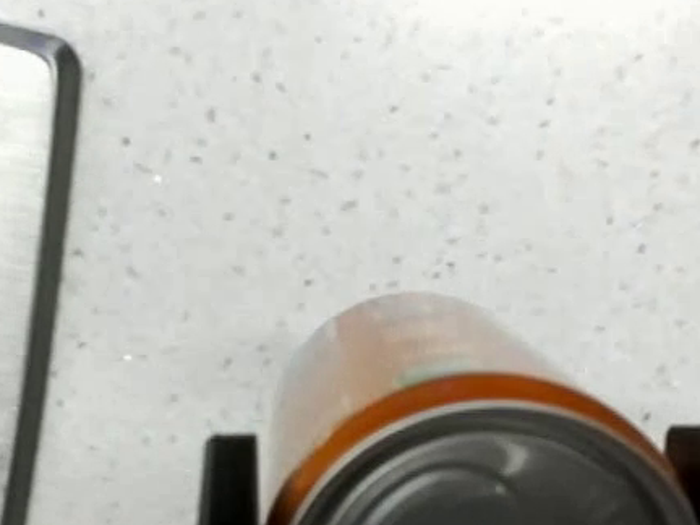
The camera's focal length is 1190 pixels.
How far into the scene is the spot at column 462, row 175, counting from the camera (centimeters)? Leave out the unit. 34.2
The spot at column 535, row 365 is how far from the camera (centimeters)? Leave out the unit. 16.5
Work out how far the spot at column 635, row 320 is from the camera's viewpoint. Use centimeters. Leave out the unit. 34.9
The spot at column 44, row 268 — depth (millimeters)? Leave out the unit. 324
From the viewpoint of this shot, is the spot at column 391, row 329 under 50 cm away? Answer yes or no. yes
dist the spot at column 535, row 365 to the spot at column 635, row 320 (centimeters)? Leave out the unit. 19.3
